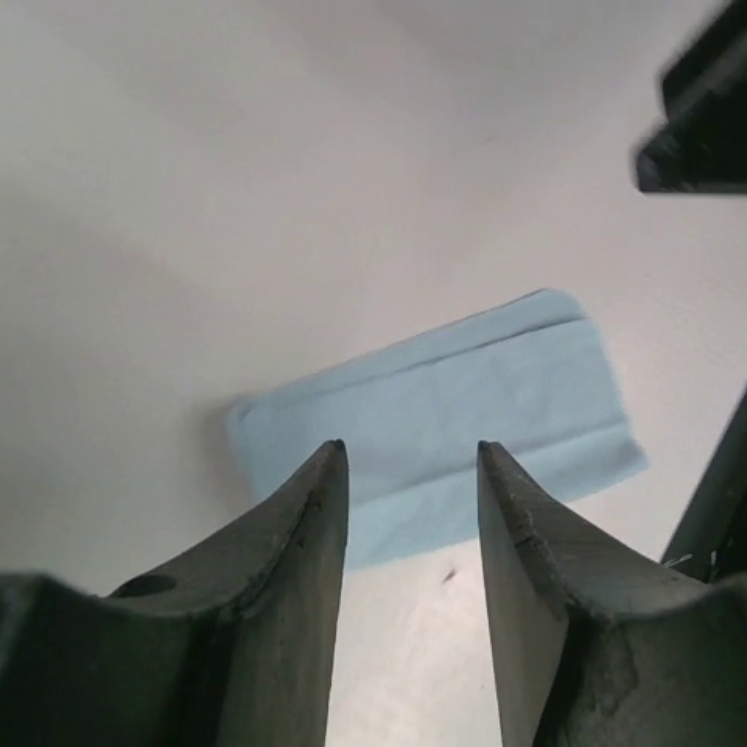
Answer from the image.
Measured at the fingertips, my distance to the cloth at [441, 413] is 79 mm.
